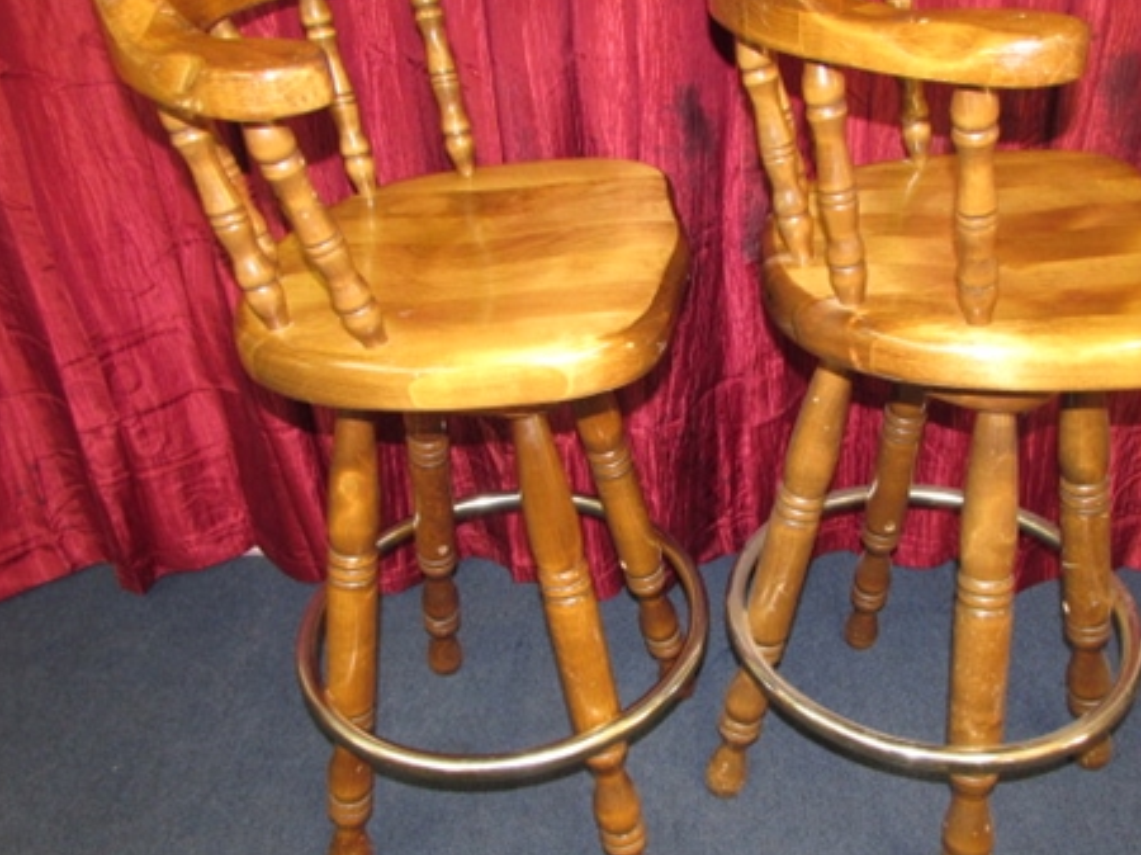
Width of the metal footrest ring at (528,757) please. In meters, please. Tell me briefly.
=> The metal footrest ring at (528,757): about 0.41 m.
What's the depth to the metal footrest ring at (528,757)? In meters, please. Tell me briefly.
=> It's roughly 1.59 m from the lens.
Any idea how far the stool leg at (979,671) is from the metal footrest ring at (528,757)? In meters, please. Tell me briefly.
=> roughly 0.46 m
